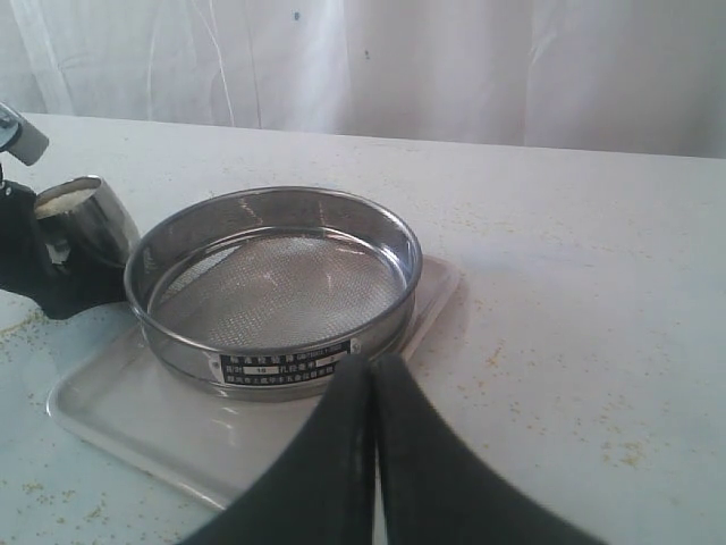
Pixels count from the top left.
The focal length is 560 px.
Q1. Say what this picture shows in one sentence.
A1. A round metal sieve with a mesh bottom rests on a shallow, light-coloured tray on a worn white table, with a metal cup beside dark gripper-like parts at the left.

Q2. Moving forward 30 cm along where it's aimed, does the hand stay short of the dark label at pixel (283, 366)?
A2. no

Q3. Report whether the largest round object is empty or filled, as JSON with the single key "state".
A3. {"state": "empty"}

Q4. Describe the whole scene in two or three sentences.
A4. A pale tabletop with scattered brownish worn marks stretches across the view, with a whitish backdrop behind it. A shallow tray holds a round metal sieve that has a dark label with light writing on its side. At the left edge, dark mechanical parts sit by a tilted metal cup, and a dark pointed gripper part reaches in from the bottom.

